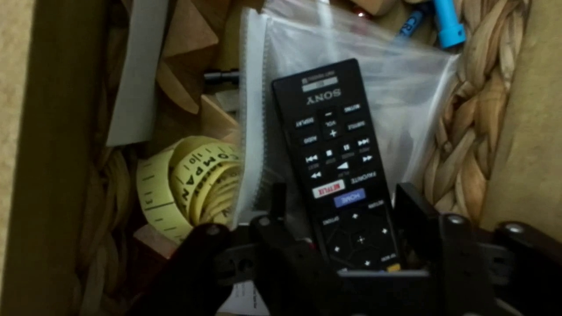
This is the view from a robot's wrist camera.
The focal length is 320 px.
Which has the lower depth value, the surface at (423, 192) or the coiled yellow tape measure near (191, 175)?
the coiled yellow tape measure near (191, 175)
How far into the scene is the black Sony remote near (334, 131), counting from the camera? No need to be exact.
15 cm
Check the photo: how much farther is the surface at (336, 120) than the surface at (77, 214)? No need to be exact.
3 cm
At what distance from the camera does the surface at (110, 130) appear? No need to be exact.
12 cm
The surface at (4, 95) — depth? No need to be exact.
7 cm
What is the distance between the camera and the surface at (105, 139)? No need to be exact.
12 cm
